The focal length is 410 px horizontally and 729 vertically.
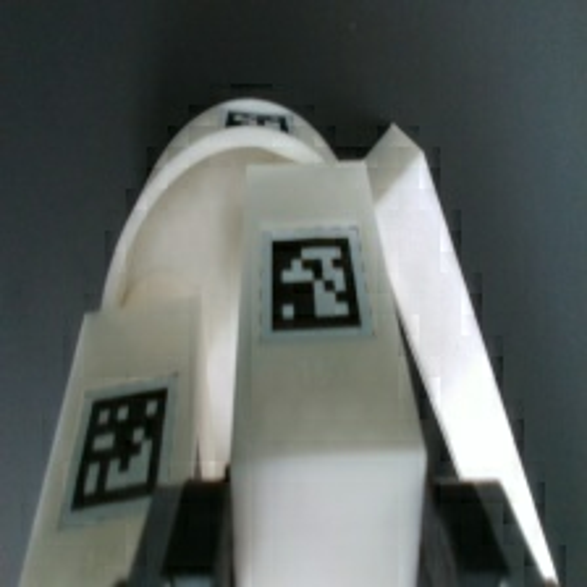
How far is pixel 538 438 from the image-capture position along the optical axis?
196 millimetres

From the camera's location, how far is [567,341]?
0.612ft

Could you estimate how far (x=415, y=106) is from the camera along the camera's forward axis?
0.16 meters

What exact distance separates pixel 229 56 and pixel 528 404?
0.16 meters

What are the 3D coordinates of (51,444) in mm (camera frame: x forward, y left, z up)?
(171, 102, -36)

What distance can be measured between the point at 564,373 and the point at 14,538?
9.77 inches

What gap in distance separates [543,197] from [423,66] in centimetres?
6.2

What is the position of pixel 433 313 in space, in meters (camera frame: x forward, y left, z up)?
(0.141, -0.046, -0.005)

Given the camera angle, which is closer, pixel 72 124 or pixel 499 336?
pixel 72 124

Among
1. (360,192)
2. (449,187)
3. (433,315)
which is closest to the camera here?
(360,192)

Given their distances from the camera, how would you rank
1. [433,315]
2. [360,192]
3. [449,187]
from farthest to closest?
[449,187] → [433,315] → [360,192]

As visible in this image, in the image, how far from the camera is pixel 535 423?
19.4 centimetres

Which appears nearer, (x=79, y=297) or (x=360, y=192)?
(x=360, y=192)

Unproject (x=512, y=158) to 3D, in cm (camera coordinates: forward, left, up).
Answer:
(16.5, -8.5, 2.9)

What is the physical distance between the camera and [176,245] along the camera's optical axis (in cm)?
12.7

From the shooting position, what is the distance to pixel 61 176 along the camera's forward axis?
0.15 m

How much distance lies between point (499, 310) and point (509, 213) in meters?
0.02

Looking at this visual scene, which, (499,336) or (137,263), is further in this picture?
(499,336)

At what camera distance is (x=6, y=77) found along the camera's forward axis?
0.14 m

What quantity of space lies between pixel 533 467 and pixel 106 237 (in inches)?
7.84

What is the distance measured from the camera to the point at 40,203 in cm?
15.1

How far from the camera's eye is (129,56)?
0.14m

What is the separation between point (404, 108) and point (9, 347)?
16.1 centimetres
